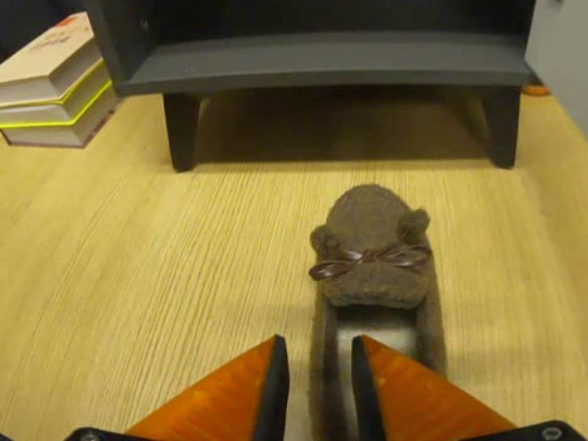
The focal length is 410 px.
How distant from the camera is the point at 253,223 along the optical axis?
33.3 cm

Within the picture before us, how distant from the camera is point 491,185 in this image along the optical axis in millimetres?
333

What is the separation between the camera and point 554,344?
0.233 meters

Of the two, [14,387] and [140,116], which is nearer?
[14,387]

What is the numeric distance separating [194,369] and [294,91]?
0.347 m

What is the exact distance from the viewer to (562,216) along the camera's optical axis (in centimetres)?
30.3

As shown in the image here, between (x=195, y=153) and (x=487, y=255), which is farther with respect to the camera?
(x=195, y=153)

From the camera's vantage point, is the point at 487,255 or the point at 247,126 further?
the point at 247,126

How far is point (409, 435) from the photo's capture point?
0.281ft

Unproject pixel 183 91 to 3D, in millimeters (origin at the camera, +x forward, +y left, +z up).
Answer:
(295, 87, 112)

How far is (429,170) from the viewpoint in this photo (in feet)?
1.153

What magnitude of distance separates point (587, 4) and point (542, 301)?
23.0cm

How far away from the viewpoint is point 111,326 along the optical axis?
284 millimetres

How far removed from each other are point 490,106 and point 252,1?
286 mm

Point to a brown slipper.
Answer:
(372, 266)

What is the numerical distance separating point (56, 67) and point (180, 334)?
34.4cm

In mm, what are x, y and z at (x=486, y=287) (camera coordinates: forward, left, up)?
(272, -137, -59)

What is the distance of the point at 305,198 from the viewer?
344mm
